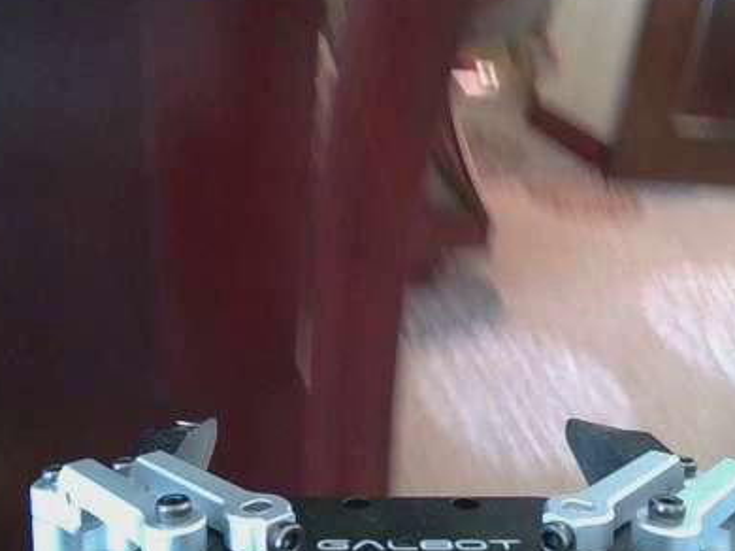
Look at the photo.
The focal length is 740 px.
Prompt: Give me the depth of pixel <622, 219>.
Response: 1756 mm

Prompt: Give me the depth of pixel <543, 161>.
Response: 2075 mm

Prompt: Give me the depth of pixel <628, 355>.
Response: 1259 mm

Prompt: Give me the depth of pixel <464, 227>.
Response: 1295 mm

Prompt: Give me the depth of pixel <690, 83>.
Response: 1840 mm

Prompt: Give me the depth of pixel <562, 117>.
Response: 2198 mm

